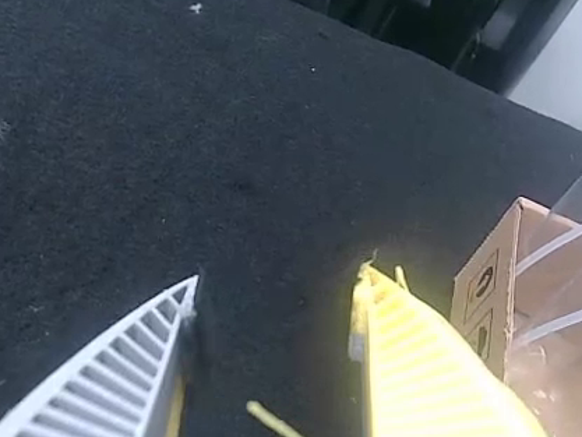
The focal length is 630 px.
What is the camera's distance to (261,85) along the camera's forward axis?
0.32 meters

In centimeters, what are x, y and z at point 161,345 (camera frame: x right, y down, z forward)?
(-2.1, 2.0, 10.2)

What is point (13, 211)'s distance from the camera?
0.22 meters

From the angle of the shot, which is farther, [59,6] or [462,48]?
[462,48]

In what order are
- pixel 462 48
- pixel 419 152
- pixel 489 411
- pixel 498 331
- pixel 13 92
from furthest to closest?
pixel 462 48
pixel 419 152
pixel 13 92
pixel 498 331
pixel 489 411

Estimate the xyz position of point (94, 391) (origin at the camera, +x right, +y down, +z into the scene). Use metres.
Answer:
(-0.027, 0.024, 0.089)

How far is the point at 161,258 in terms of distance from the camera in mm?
231

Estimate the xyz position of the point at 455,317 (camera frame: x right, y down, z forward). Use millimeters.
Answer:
(64, 39, 252)

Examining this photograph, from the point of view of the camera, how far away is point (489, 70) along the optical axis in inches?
55.37

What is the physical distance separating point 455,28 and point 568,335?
1.27 metres

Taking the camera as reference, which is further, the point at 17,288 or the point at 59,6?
the point at 59,6

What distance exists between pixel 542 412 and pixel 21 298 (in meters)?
0.19

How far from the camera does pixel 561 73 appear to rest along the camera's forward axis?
4.526ft

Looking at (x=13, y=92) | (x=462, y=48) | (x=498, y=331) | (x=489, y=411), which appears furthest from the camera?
(x=462, y=48)

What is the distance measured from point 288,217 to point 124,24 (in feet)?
0.44

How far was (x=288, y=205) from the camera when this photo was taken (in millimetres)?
271

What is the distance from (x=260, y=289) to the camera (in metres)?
0.24

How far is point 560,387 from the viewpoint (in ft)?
0.84

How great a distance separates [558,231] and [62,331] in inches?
6.29

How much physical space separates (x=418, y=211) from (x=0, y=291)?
18.1cm

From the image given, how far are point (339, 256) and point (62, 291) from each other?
0.360ft

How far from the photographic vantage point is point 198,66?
0.31 metres

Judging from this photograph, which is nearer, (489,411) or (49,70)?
(489,411)
